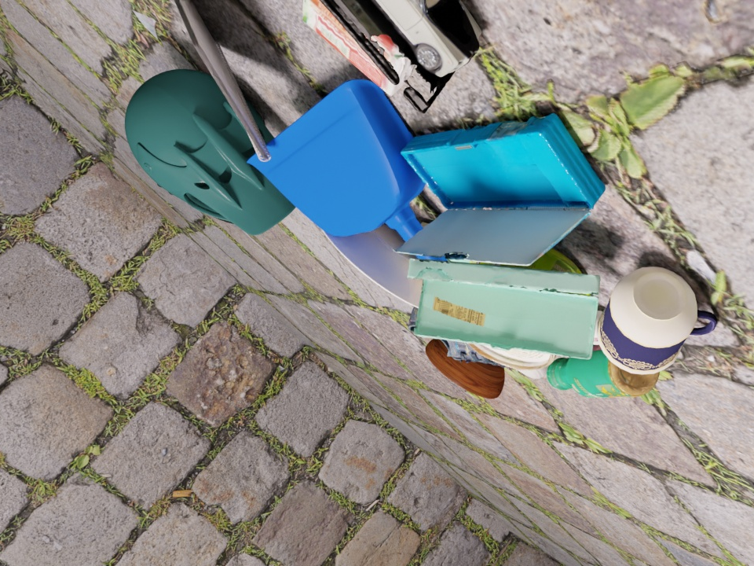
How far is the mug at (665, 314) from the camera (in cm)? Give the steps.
Edges: (606, 357), (689, 285)
Physical size ≈ 10.4 cm
Size in the image = sqrt((689 - 606)^2 + (357 - 285)^2) = 110 px
Focal length ≈ 720 px
Distance from the camera = focal length * physical size / size in the image = 720 * 10.4 / 110 = 68.1 cm
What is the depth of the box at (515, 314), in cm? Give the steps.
Edges: (407, 276), (597, 296)
Physical size ≈ 19.0 cm
Size in the image = sqrt((597 - 407)^2 + (296 - 276)^2) = 191 px
Distance from the camera = focal length * physical size / size in the image = 720 * 19.0 / 191 = 71.6 cm
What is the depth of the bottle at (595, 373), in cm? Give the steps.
Edges: (546, 373), (658, 373)
Physical size ≈ 14.3 cm
Size in the image = 658 - 546 = 112 px
Distance from the camera = focal length * physical size / size in the image = 720 * 14.3 / 112 = 91.9 cm
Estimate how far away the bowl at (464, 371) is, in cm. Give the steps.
Edges: (425, 352), (503, 386)
Physical size ≈ 14.1 cm
Size in the image = sqrt((503 - 425)^2 + (386 - 352)^2) = 85 px
Distance from the camera = focal length * physical size / size in the image = 720 * 14.1 / 85 = 119.4 cm
